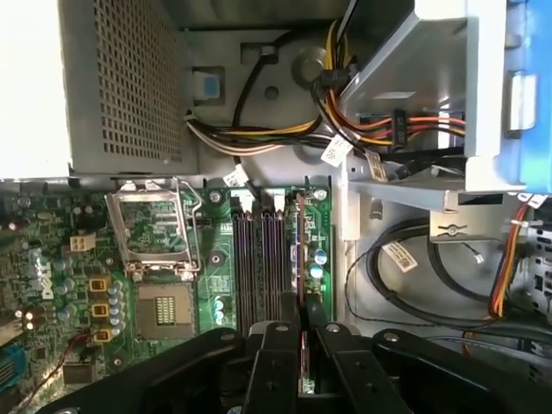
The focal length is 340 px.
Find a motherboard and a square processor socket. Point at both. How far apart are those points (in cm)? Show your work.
Motherboard: at (114, 278), depth ≈ 23.8 cm
Square processor socket: at (164, 305), depth ≈ 24.0 cm
Gap in the image plane ≈ 4.0 cm
Depth gap = 24.0 - 23.8 = 0.2 cm
Straight-line distance = sqrt(gap in the image plane^2 + depth gap^2) = sqrt(4.0^2 + 0.2^2) = 4.0 cm
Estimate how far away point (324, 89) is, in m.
0.179
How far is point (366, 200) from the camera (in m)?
0.245
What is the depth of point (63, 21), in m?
0.088
